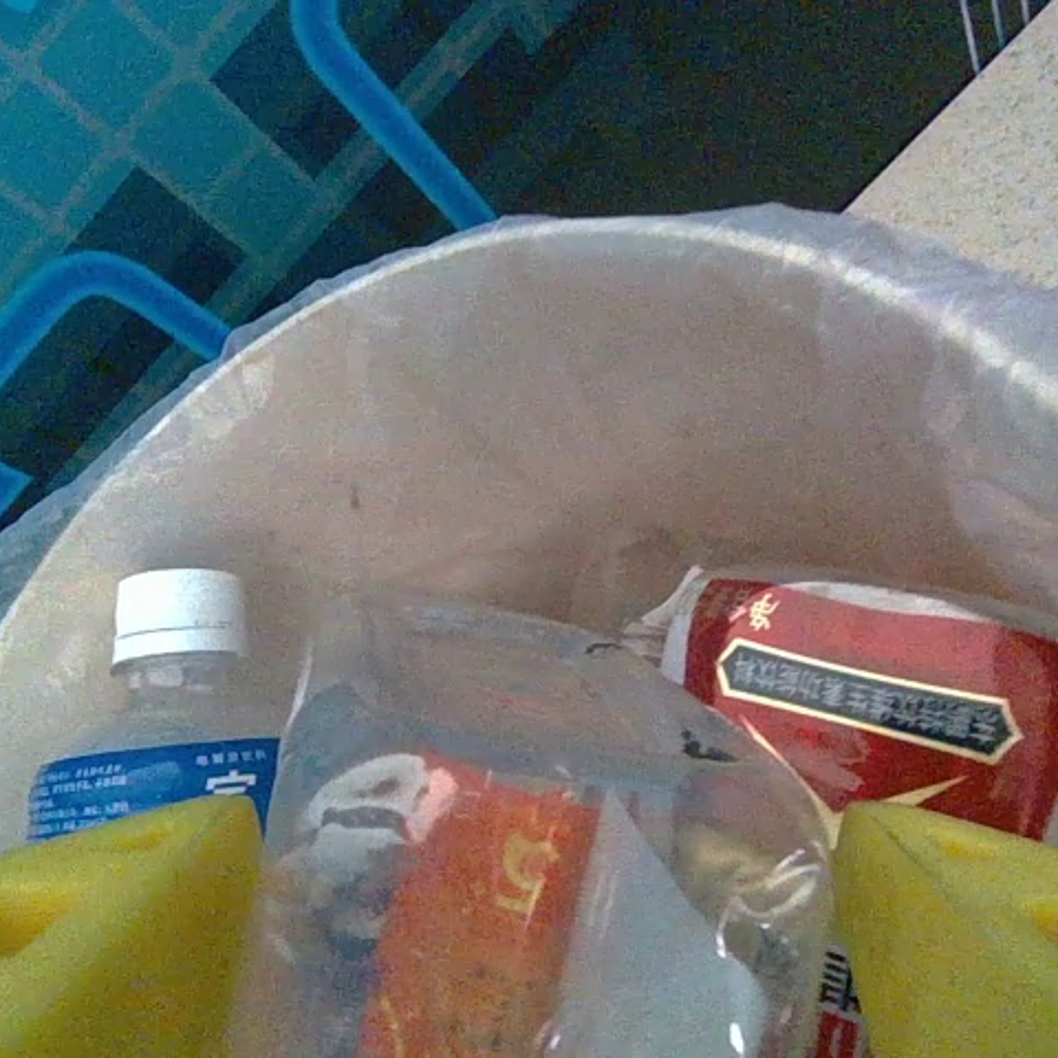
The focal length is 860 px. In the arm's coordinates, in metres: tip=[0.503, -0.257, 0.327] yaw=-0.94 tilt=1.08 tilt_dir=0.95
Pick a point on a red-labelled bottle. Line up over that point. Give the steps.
Red-labelled bottle: pixel (889, 695)
Going straight down, the gripper lands at: (547, 842)
Error right in the picture ≈ 0.034 m
Error up in the picture ≈ 0.019 m
Picture right, in the arm's axes = (cos(yaw), sin(yaw)) = (cos(-0.94), sin(-0.94)) = (0.590, -0.808)
Picture up, in the arm's axes = (-sin(yaw), cos(yaw)) = (0.808, 0.590)
Move = error right · picture right + error up · picture up = 0.034 · (0.590, -0.808) + 0.019 · (0.808, 0.590) = (0.035, -0.016) m
Goal = tip + move = (0.503, -0.257) + (0.035, -0.016) = (0.538, -0.273) m
Distance to move = √(0.035² + (-0.016)²) = 0.038 m
Lined up before moving (within 0.02 m)? 0.038 ≥ 0.02, so no
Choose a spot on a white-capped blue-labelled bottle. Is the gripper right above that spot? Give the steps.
White-capped blue-labelled bottle: pixel (164, 706)
Going straight down, the gripper lands at: (547, 842)
Error right in the picture ≈ -0.098 m
Error up in the picture ≈ 0.036 m
Picture right, in the arm's axes = (cos(yaw), sin(yaw)) = (cos(-0.94), sin(-0.94)) = (0.590, -0.808)
Picture up, in the arm's axes = (-sin(yaw), cos(yaw)) = (0.808, 0.590)
Move = error right · picture right + error up · picture up = -0.098 · (0.590, -0.808) + 0.036 · (0.808, 0.590) = (-0.029, 0.100) m
Goal = tip + move = (0.503, -0.257) + (-0.029, 0.100) = (0.474, -0.157) m
Distance to move = √((-0.029)² + 0.100²) = 0.104 m
Lined up (within 0.02 m)? 0.104 ≥ 0.02, so no
